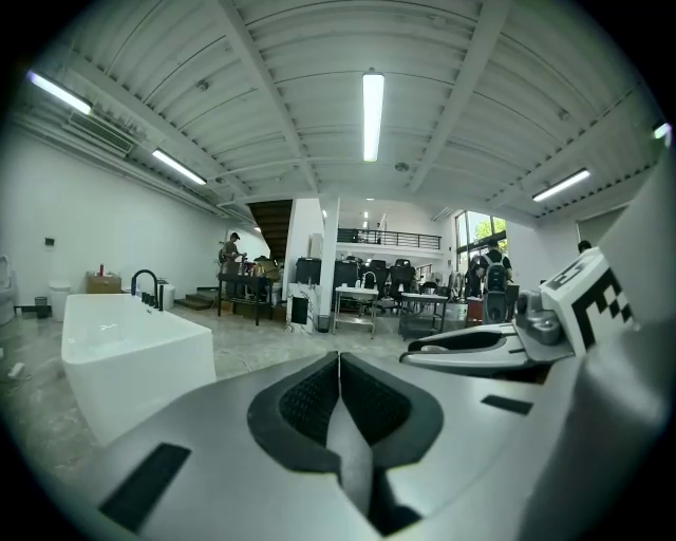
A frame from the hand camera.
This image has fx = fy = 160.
> depth from camera for the spot at (314,336)
Reply in plain English.
Measured from the camera, the spot at (314,336) is 2.63 m away.
> The spot at (444,247) is further than the spot at (391,268) by how much? Reply in plain English.
Along the optical axis, the spot at (444,247) is offset behind the spot at (391,268) by 2.57 m.
> What distance separates the spot at (279,273) from the camera? Reply in plain English.
From where the picture was taken, the spot at (279,273) is about 3.85 m away.
> The spot at (476,306) — depth? Reply in plain English.
Looking through the camera, the spot at (476,306) is about 2.71 m away.
> Say which is more distant from the camera: the spot at (284,351) or the spot at (375,227). Reply in plain English.
Seen from the camera, of the spot at (284,351) and the spot at (375,227) the further one is the spot at (375,227).
